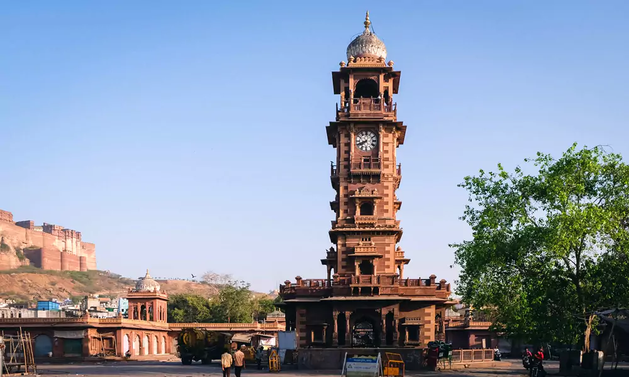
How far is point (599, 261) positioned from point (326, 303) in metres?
21.6

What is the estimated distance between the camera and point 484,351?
58.4m

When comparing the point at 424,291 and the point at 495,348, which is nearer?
the point at 424,291

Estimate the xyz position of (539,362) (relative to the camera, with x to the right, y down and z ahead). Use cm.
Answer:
(1253, 970, 4300)

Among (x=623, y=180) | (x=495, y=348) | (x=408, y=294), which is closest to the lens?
(x=623, y=180)

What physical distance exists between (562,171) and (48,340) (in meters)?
53.3

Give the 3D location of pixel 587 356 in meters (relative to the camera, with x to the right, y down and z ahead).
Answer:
(15.00, 9.26, 42.59)

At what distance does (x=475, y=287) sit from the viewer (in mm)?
48656

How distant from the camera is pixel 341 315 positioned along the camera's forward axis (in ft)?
191

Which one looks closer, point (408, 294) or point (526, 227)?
point (526, 227)

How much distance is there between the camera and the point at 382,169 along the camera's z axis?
61.9m

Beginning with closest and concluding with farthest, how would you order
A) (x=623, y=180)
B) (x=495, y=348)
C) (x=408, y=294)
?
(x=623, y=180), (x=408, y=294), (x=495, y=348)

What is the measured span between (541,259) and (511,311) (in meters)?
3.71

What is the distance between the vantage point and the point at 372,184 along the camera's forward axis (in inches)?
2443

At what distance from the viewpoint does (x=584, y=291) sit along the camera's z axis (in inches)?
1802

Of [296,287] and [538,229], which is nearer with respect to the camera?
[538,229]

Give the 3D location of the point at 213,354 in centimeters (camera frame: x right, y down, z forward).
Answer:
(-820, 1346, 6288)

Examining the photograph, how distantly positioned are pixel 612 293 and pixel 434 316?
18326mm

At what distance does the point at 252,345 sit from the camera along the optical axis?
66688 mm

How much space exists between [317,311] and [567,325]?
2052cm

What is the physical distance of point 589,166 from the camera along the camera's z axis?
45.4 meters

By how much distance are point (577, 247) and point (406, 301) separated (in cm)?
1641

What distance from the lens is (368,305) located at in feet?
189
